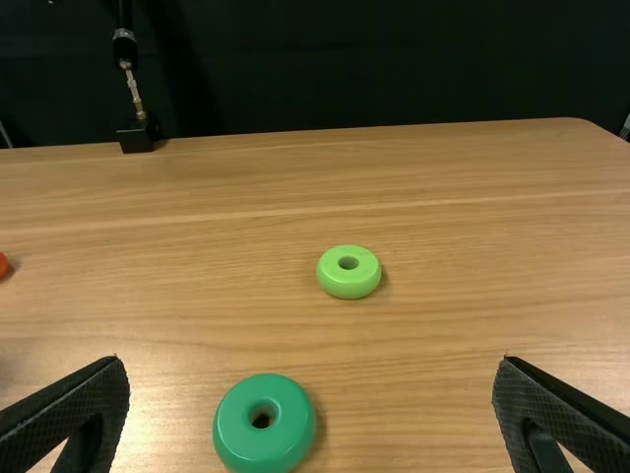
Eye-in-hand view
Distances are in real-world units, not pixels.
[request] distance from point x=597, y=281 to point x=464, y=386?
[reply] 7 inches
[request] Estimate how far from the lens point x=597, y=281 is.
[reply] 12 inches
[request] Please determine whether point x=169, y=432 is closer to the camera than point x=45, y=168. Reply YES or NO.
[reply] YES
[request] does the camera sit more than 10 inches from point x=94, y=171
Reply YES or NO.
[reply] YES
[request] Which has the lower depth value, point x=464, y=386 or point x=496, y=243?
[reply] Point x=464, y=386
[request] How much distance separates the camera from point x=490, y=306?
[reply] 12 inches
[request] What's the 3D distance point x=490, y=306 to point x=496, y=243?
[reply] 3 inches
